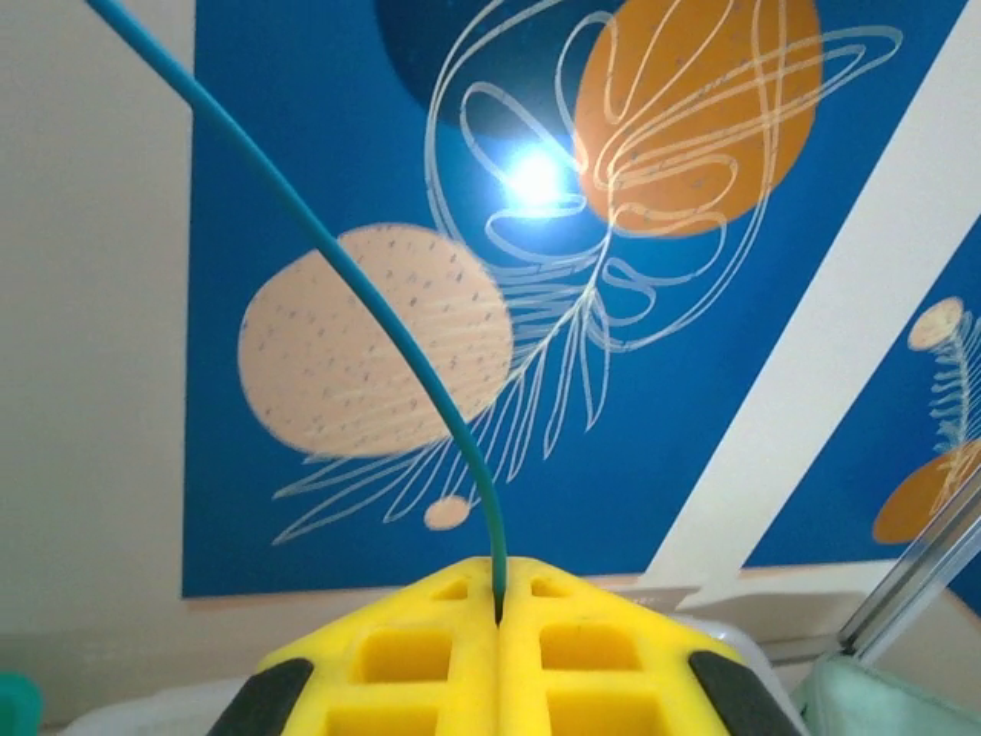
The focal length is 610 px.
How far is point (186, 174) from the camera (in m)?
0.293
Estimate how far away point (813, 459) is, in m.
0.571
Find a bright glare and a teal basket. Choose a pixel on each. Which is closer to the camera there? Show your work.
Bright glare: pixel (537, 175), depth: about 34.4 cm
Teal basket: pixel (846, 698), depth: about 57.9 cm
Depths: 34.4 < 57.9
Closer to the camera: bright glare
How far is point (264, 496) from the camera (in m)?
0.416
